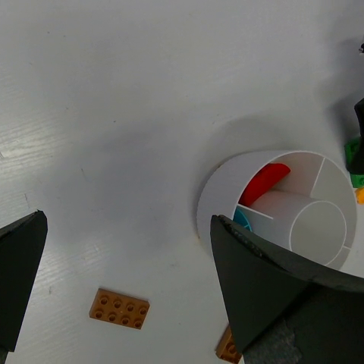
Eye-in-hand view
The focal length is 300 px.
right of the claw: the brown-orange brick at (118, 308)? Answer yes or no. No
